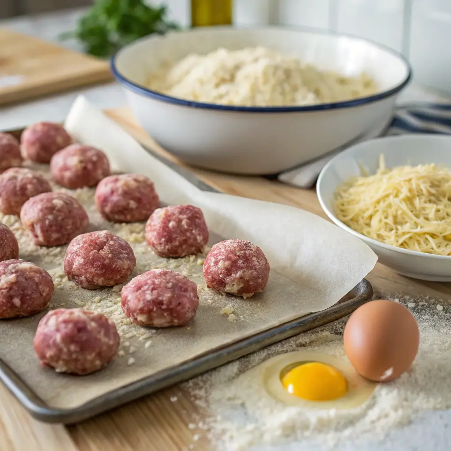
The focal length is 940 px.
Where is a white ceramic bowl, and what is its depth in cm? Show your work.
Pixel: (258, 124)
Edge pixels: (129, 104), (395, 97)
Size in pixels = sqrt((395 - 129)^2 + (104 - 97)^2) = 266 px
Actual size ≈ 22.8 cm
Distance = focal length * actual size / size in pixels = 940 * 22.8 / 266 = 80.6 cm
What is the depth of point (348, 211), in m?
0.70
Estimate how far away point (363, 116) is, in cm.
78.9
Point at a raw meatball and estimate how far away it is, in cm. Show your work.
Pixel: (76, 341)
Edge pixels: (35, 339), (118, 342)
Size in pixels = sqrt((118 - 35)^2 + (342 - 339)^2) = 83 px
Actual size ≈ 5.1 cm
Distance = focal length * actual size / size in pixels = 940 * 5.1 / 83 = 57.8 cm
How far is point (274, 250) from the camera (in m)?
0.69
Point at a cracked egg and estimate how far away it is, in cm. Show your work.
Pixel: (315, 381)
Edge pixels: (255, 368), (373, 390)
Size in pixels = sqrt((373 - 255)^2 + (390 - 368)^2) = 120 px
Actual size ≈ 7.3 cm
Distance = focal length * actual size / size in pixels = 940 * 7.3 / 120 = 57.2 cm
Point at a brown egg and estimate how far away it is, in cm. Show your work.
Pixel: (381, 340)
Edge pixels: (377, 381), (384, 300)
Size in pixels = sqrt((384 - 377)^2 + (381 - 300)^2) = 81 px
Actual size ≈ 4.9 cm
Distance = focal length * actual size / size in pixels = 940 * 4.9 / 81 = 56.9 cm
